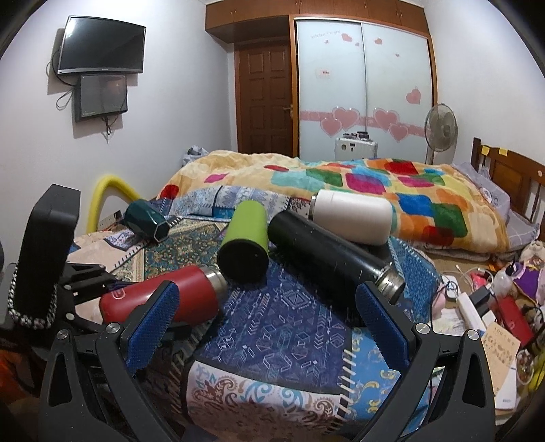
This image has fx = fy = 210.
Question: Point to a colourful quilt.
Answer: (374, 183)

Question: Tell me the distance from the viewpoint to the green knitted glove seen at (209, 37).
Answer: I don't see any green knitted glove in this image.

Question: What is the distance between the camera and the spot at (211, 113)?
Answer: 86.6 inches

